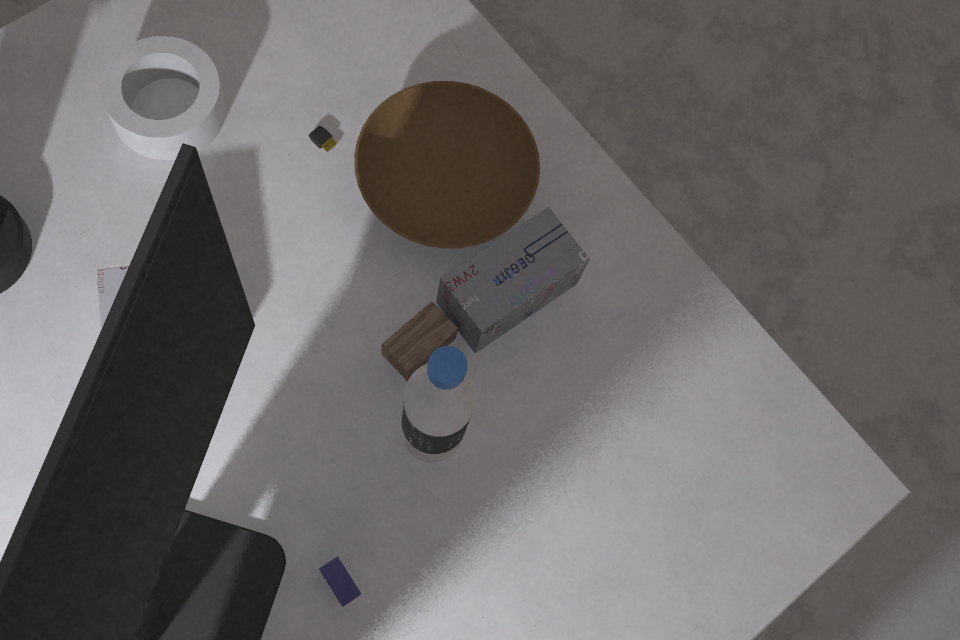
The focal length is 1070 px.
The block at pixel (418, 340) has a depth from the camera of 102 centimetres.
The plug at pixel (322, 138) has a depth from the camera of 110 centimetres.
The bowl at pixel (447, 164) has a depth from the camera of 111 centimetres.
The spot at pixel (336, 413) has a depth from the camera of 102 centimetres.
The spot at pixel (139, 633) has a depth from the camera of 89 centimetres.
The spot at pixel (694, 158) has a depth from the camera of 212 centimetres.
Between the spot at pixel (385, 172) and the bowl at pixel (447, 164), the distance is 7 centimetres.
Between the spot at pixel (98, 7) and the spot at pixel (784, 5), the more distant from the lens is the spot at pixel (784, 5).
